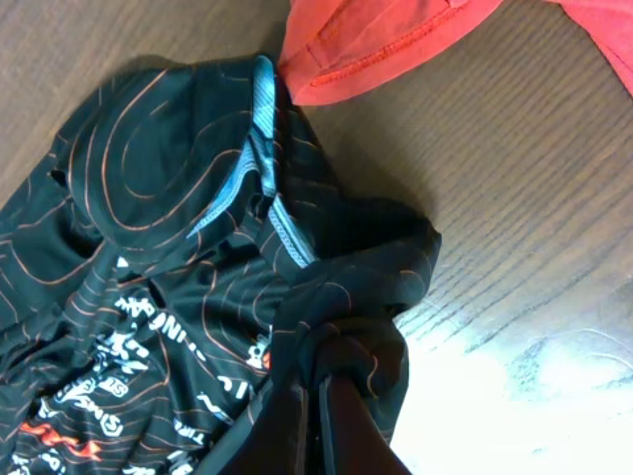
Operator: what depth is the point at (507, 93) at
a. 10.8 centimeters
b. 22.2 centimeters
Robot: b
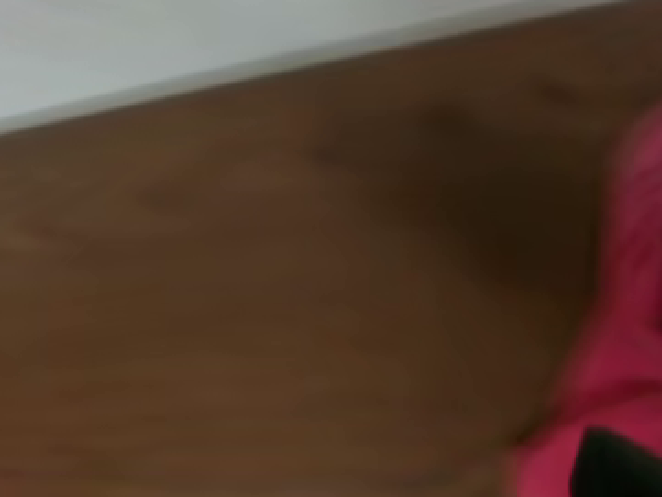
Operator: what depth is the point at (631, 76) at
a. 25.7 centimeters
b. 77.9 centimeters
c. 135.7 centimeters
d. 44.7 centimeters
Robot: d
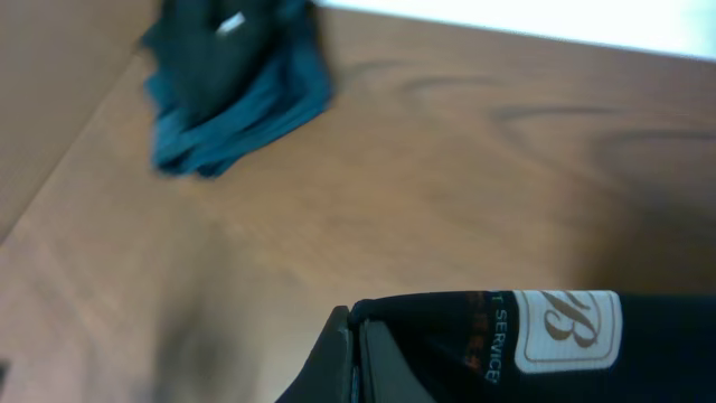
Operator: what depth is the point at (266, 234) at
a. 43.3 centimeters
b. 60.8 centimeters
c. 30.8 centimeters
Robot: a
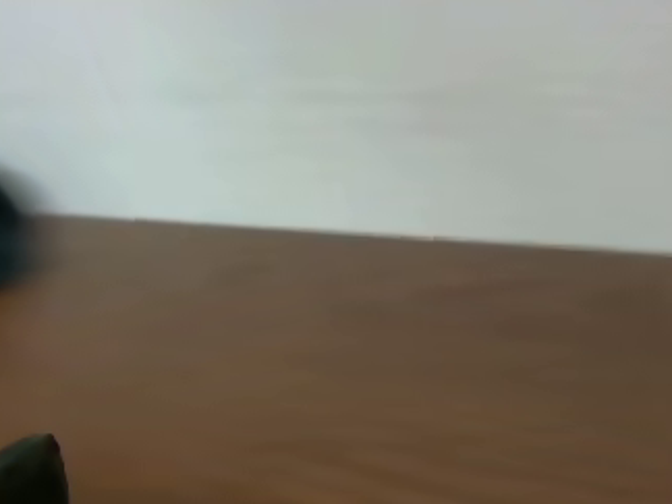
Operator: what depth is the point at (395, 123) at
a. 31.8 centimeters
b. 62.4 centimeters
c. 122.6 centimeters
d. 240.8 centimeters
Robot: b
